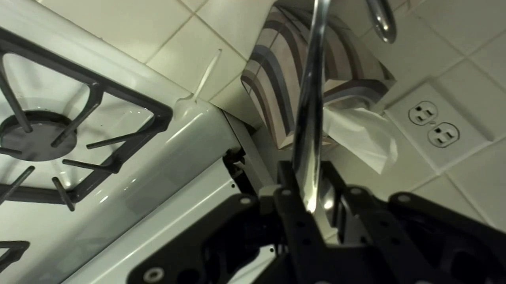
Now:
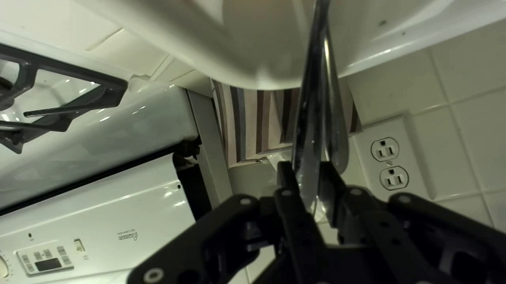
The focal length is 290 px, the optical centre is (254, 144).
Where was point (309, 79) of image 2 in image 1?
moved
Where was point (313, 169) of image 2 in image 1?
moved
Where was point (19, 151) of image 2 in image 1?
[72, 209]
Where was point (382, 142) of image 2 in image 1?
[418, 108]
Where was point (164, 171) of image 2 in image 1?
[217, 175]
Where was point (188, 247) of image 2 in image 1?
on the gripper
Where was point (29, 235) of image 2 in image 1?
out of view
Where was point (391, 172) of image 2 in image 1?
[438, 130]
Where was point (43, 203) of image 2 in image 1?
[95, 258]
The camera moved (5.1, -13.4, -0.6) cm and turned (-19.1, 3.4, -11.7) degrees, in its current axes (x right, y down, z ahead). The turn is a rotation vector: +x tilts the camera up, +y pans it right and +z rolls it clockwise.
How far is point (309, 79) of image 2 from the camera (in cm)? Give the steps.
Match in image 1: it moved, so can't triangulate
Depth by eye ≈ 15.3 cm
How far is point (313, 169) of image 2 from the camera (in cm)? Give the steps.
Match in image 1: it moved, so can't triangulate
Depth by eye ≈ 16.7 cm
